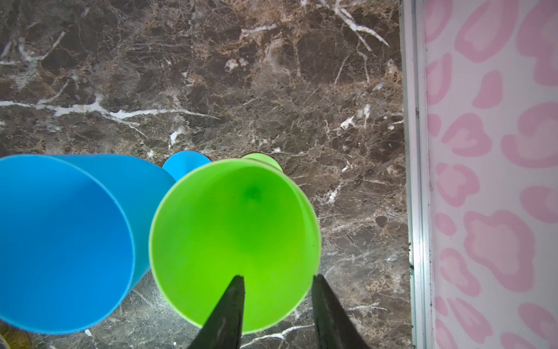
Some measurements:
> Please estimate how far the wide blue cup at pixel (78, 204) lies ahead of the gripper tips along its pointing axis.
51 mm
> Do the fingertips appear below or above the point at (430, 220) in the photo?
Below
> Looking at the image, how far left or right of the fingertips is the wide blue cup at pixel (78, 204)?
Left: 135 mm
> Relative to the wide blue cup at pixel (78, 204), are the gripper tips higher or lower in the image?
Lower
